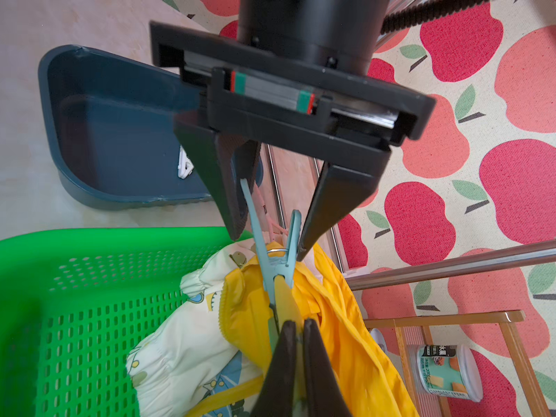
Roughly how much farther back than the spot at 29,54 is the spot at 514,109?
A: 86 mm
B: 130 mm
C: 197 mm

B: 130 mm

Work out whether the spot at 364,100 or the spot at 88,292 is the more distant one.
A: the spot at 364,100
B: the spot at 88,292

B: the spot at 88,292

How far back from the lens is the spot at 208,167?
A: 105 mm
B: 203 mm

A: 105 mm

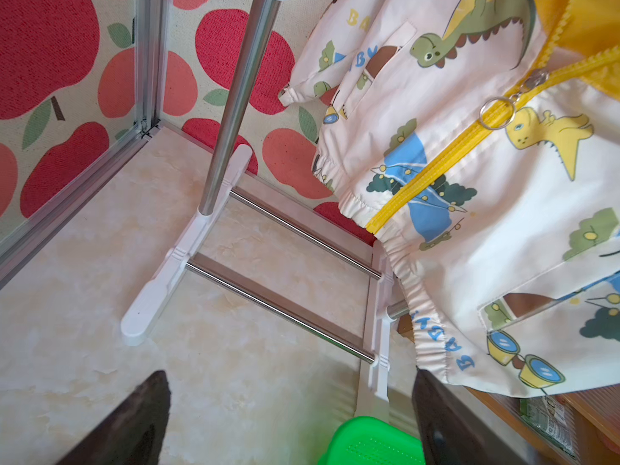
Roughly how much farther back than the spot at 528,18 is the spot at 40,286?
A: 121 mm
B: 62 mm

A: 121 mm

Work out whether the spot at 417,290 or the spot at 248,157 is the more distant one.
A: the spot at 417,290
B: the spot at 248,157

B: the spot at 248,157

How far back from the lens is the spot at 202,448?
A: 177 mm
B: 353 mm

B: 353 mm

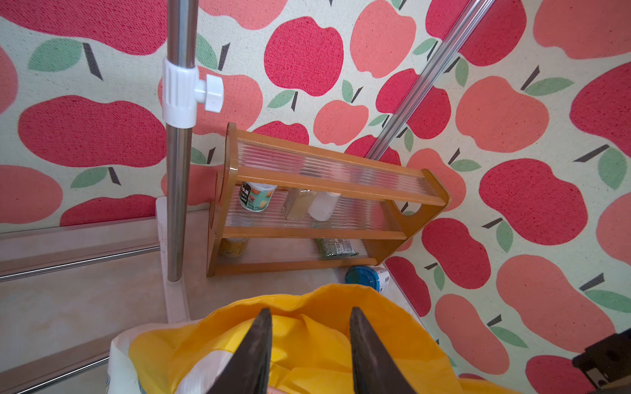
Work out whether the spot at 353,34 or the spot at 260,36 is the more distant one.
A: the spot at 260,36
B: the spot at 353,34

B: the spot at 353,34

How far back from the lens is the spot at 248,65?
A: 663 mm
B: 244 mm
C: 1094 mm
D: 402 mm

D: 402 mm

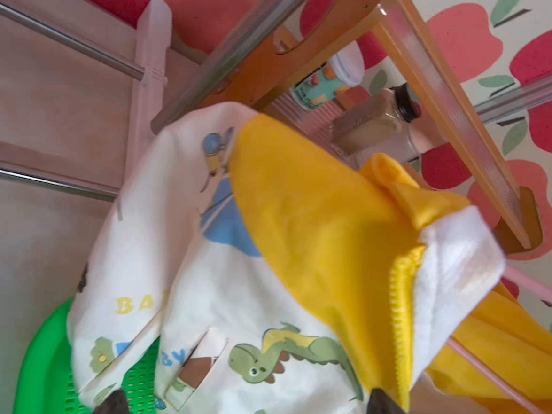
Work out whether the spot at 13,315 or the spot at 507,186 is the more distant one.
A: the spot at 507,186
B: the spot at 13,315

A: the spot at 507,186

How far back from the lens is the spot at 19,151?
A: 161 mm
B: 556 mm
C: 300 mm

C: 300 mm

